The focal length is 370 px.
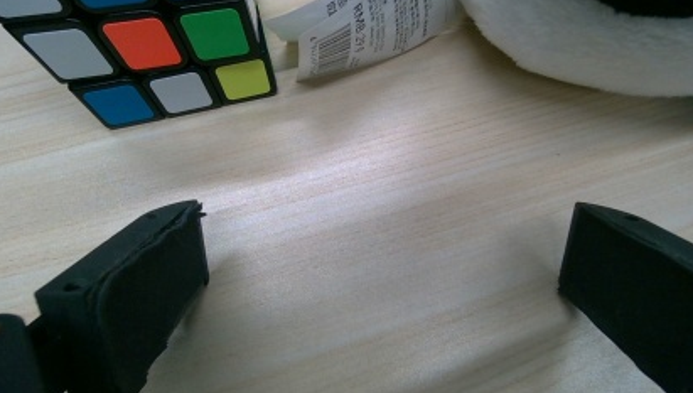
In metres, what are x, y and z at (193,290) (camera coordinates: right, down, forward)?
(-0.037, 0.023, 0.089)

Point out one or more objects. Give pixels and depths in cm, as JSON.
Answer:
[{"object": "paper tag", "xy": [373, 27], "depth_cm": 14.8}]

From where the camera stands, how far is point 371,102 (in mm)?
163

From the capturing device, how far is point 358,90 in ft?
0.541

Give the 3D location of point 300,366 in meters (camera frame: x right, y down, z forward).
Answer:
(-0.015, 0.055, 0.119)

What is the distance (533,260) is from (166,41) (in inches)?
5.94

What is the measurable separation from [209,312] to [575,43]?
165mm

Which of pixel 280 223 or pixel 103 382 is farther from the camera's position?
pixel 280 223

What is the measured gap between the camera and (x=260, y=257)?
0.134 metres

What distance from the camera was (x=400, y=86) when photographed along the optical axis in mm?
166

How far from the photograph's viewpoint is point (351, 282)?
5.13 inches

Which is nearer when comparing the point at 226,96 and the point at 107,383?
the point at 107,383

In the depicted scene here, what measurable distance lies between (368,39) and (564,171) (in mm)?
97

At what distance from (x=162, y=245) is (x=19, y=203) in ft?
0.360

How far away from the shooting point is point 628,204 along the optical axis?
0.144m

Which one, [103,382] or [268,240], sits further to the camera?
[268,240]

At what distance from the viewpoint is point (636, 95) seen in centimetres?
15.1

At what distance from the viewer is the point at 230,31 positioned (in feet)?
0.410
